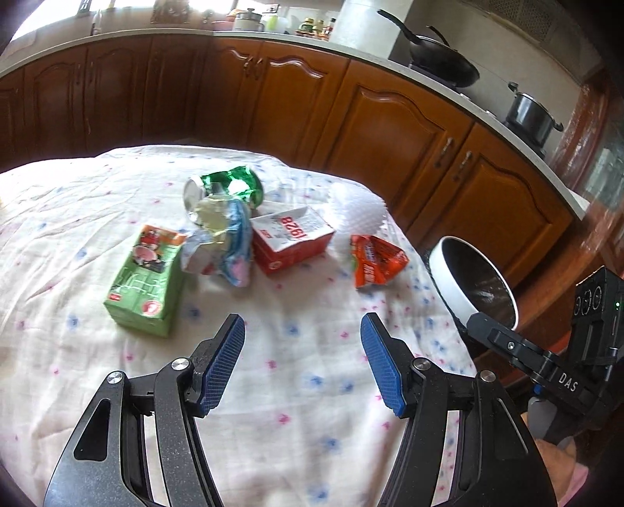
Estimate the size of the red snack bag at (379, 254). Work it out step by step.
Physical size ≈ 4.8 cm
Edge pixels: (378, 237), (382, 285)
Apparent size = √((382 − 378)² + (285 − 237)²) = 48 px
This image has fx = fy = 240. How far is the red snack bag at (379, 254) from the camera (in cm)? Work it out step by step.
Distance = focal length × physical size ÷ apparent size = 240 × 4.8 ÷ 48 = 24.0 cm
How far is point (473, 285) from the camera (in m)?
0.373
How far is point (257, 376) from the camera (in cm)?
14.8
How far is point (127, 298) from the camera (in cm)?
12.6
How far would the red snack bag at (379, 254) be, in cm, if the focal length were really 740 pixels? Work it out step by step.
Distance = focal length × physical size ÷ apparent size = 740 × 4.8 ÷ 48 = 74.0 cm
